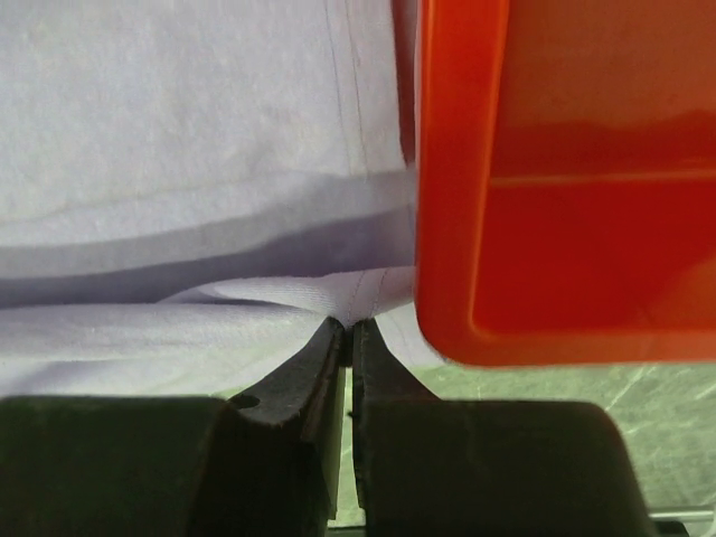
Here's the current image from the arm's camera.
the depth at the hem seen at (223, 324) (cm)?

19.9cm.

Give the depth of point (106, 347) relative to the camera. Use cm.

20.7cm.

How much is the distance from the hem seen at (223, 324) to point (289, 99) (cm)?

10.4cm.

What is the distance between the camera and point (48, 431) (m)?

0.032m.

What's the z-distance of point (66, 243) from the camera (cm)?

18.9cm.

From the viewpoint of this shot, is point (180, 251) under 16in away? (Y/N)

Y.

